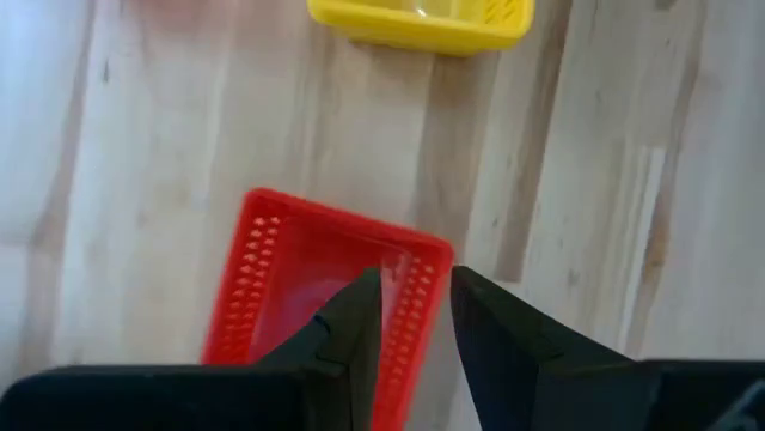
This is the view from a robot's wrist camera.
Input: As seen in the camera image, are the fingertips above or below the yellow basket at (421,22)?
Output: Below.
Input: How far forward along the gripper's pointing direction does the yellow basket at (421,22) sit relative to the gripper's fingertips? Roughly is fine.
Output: 0.13 m.
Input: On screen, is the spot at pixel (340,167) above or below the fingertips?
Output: Above.
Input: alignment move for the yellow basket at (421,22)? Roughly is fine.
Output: 0.01 m right / 0.08 m up.
